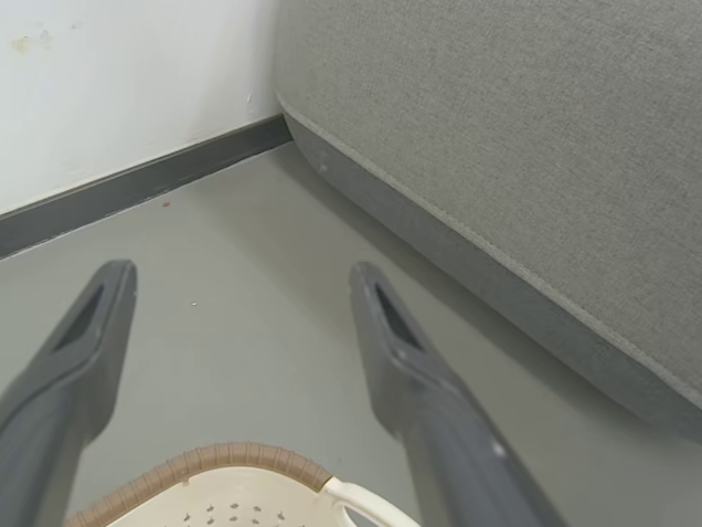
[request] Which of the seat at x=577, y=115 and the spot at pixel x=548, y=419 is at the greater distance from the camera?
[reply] spot at pixel x=548, y=419
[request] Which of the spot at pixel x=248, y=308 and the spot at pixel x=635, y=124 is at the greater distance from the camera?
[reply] spot at pixel x=248, y=308
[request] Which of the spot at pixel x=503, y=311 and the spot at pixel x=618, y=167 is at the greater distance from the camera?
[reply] spot at pixel x=503, y=311
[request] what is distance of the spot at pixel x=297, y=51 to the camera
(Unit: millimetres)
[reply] 517
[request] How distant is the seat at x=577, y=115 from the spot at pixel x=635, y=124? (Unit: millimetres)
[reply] 33
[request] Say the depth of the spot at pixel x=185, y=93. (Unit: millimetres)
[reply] 545
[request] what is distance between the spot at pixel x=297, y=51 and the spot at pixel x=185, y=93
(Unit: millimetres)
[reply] 127
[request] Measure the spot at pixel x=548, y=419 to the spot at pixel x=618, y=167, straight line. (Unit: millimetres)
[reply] 242
